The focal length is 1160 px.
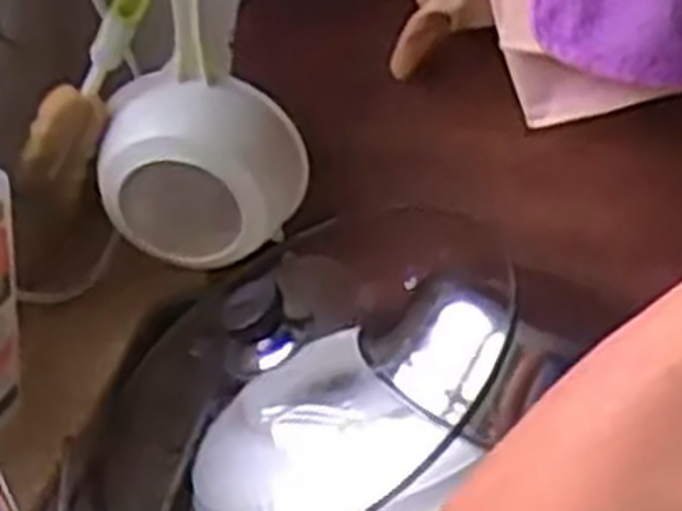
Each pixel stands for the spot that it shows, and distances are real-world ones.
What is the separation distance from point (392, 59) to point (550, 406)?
453 millimetres

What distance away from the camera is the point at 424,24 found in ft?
2.479

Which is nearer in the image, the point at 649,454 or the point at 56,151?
the point at 649,454

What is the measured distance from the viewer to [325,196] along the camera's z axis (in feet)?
2.619

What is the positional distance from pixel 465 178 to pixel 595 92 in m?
0.121

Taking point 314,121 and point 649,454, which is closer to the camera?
point 649,454

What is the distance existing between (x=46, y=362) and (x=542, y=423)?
515 millimetres

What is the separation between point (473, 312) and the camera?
684 mm

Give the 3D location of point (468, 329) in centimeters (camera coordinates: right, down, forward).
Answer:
(7.3, 4.3, 68.0)

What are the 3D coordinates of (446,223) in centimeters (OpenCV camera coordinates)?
(7.0, -2.1, 78.0)

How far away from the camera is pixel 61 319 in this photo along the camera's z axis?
819mm

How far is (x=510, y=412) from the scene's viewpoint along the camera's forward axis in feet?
2.148

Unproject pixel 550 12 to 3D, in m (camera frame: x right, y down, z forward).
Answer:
(0.118, -0.137, 0.665)

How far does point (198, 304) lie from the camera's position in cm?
85.8

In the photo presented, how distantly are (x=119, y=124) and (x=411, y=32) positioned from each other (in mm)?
199

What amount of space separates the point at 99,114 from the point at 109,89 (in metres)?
0.019

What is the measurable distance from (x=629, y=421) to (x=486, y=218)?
0.427 metres

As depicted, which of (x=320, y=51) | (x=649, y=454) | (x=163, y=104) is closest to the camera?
(x=649, y=454)

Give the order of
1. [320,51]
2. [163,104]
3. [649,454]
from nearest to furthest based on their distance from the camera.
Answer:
[649,454] < [163,104] < [320,51]

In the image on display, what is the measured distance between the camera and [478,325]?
2.231ft

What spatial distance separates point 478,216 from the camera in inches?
30.65

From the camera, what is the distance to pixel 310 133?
2.596ft

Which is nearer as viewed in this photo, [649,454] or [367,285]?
[649,454]
